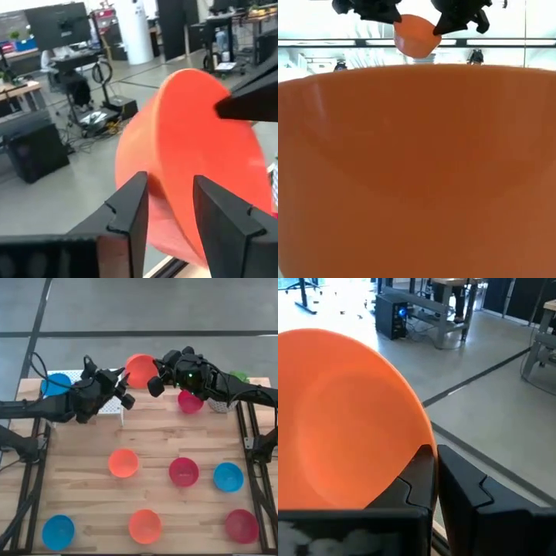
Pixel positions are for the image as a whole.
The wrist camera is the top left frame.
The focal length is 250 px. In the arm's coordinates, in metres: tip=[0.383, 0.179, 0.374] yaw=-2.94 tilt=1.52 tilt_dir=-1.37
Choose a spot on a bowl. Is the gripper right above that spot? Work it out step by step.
Bowl: pixel (194, 154)
Going straight down, the gripper lands at: (172, 184)
Error right in the image: about 0.021 m
Error up in the image: about 0.076 m
Image right, in the arm's axes = (cos(yaw), sin(yaw)) = (cos(-2.94), sin(-2.94)) = (-0.980, -0.200)
Image up, in the arm's axes = (-sin(yaw), cos(yaw)) = (0.200, -0.980)
Move = error right * image right + error up * image up = 0.021 * (-0.980, -0.200) + 0.076 * (0.200, -0.980) = (-0.005, -0.079) m
New position = tip + move = (0.383, 0.179) + (-0.005, -0.079) = (0.378, 0.100) m
Distance to move = sqrt((-0.005)^2 + (-0.079)^2) = 0.079 m
Lined up (within 0.02 m)? 0.079 >= 0.02, so no
